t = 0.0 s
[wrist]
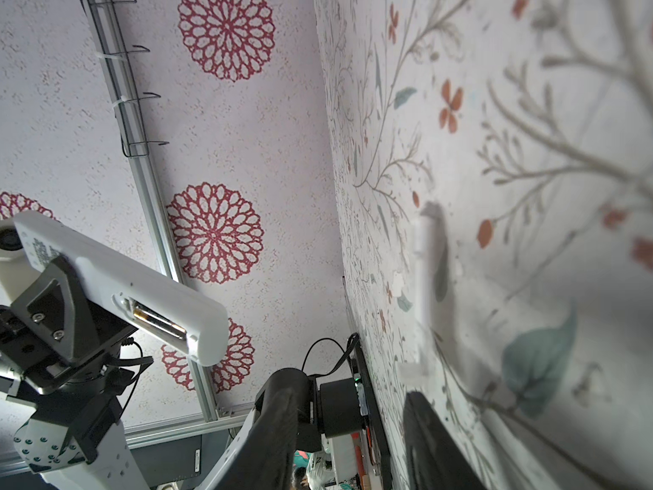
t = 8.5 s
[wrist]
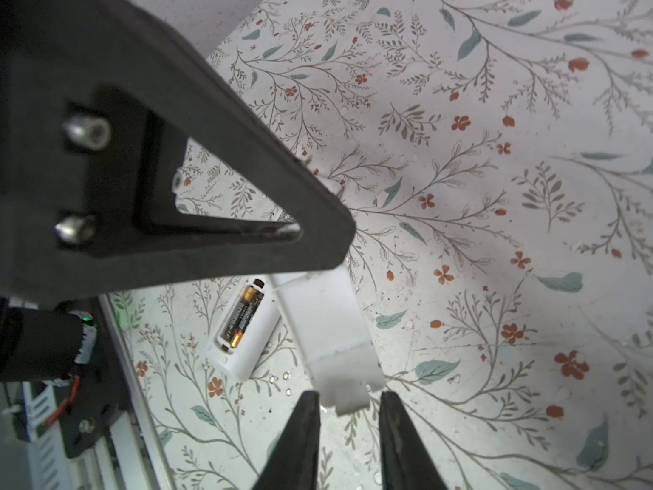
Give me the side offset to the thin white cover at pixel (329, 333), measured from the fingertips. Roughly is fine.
6 millimeters to the left
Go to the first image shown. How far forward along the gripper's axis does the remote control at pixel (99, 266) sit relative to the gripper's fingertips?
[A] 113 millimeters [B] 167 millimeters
[A]
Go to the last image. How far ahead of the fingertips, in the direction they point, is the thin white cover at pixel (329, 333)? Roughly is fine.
10 millimeters
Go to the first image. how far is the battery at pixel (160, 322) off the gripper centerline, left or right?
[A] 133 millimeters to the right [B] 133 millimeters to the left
[B]
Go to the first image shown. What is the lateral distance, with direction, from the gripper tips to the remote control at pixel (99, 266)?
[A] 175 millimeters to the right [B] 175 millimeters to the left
[B]
